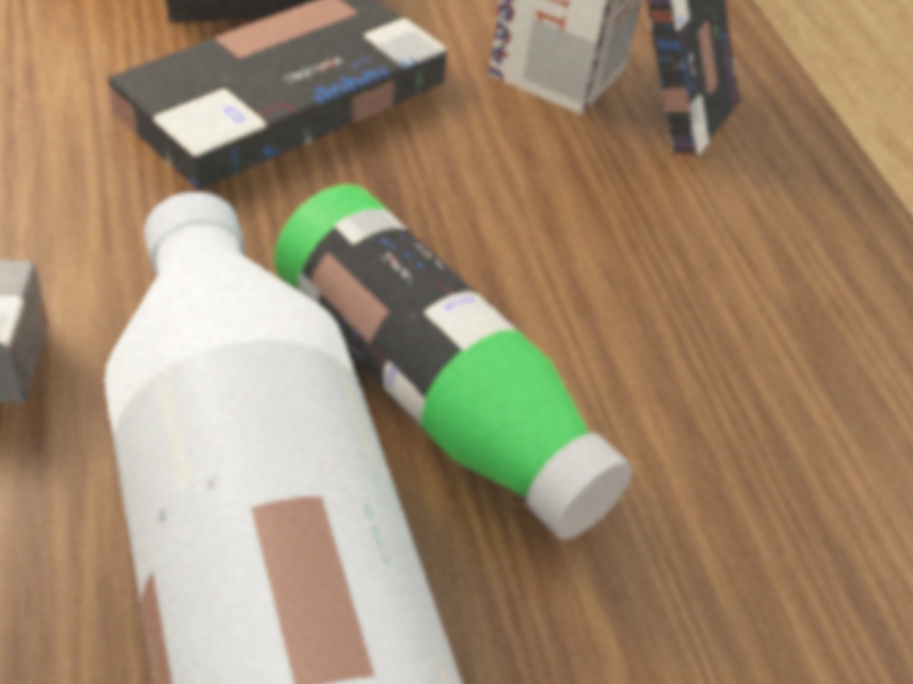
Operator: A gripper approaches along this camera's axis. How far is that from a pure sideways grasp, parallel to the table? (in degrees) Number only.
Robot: 46
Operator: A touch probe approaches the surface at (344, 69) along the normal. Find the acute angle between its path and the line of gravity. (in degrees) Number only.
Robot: 0
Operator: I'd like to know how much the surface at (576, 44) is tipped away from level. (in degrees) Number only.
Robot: 90
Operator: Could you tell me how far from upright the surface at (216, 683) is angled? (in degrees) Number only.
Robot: 50
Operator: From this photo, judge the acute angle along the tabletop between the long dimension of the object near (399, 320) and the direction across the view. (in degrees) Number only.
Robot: 51
